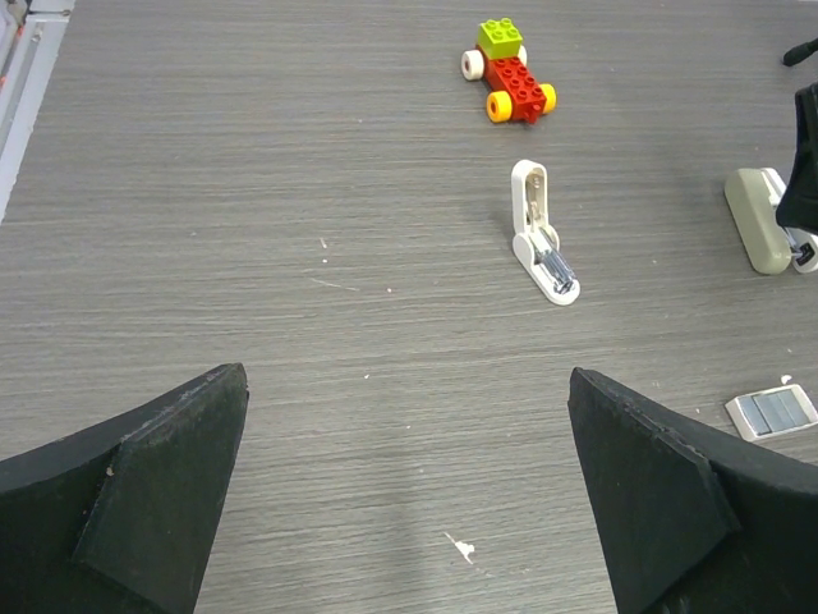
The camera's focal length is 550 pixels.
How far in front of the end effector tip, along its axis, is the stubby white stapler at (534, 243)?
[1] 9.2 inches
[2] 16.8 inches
1
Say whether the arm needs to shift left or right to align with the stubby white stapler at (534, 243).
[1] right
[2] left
1
